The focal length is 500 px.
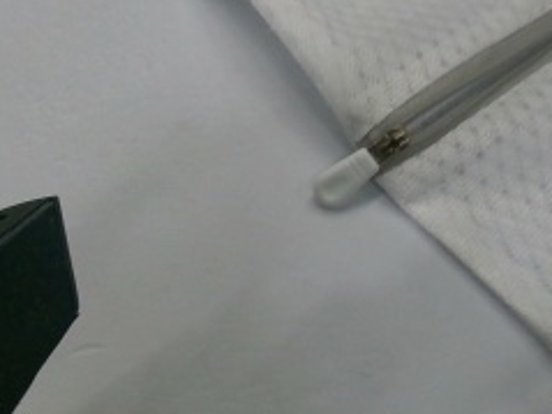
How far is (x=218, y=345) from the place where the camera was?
0.128m

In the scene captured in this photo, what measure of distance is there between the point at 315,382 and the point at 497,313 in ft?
0.172

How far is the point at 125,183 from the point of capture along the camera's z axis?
15.2cm

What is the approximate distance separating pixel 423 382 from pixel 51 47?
0.536 ft

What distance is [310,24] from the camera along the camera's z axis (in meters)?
0.182

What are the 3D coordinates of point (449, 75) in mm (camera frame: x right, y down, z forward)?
(58, -44, 170)

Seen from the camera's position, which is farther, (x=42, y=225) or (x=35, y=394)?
(x=35, y=394)

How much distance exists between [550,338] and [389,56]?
10.4 cm

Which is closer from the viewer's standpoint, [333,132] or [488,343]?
[488,343]

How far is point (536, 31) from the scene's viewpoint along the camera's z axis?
18.1cm

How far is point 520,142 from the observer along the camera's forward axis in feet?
0.511

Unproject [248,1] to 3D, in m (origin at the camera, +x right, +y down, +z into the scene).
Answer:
(-0.010, -0.076, 0.189)

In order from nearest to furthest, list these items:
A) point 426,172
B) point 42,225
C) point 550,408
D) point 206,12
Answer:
point 42,225 < point 550,408 < point 426,172 < point 206,12

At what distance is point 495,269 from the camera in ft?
0.449

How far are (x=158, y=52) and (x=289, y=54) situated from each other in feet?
0.151

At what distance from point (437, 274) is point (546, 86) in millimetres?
80

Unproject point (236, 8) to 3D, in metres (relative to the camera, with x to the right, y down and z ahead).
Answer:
(-0.014, -0.073, 0.188)

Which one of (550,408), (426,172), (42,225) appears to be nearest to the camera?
(42,225)

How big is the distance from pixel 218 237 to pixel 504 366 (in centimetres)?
8.3

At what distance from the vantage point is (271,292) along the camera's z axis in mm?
135

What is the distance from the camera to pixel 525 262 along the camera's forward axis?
0.452 ft

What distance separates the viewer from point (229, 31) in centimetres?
18.2
